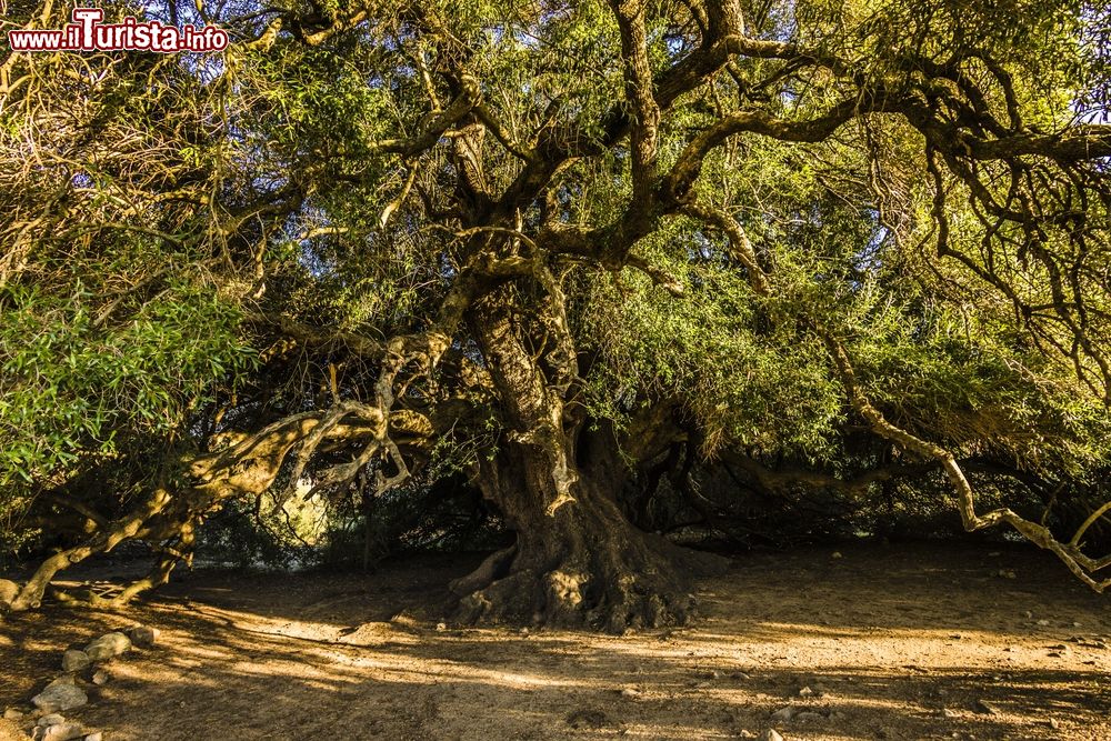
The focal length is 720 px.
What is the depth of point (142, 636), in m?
6.727
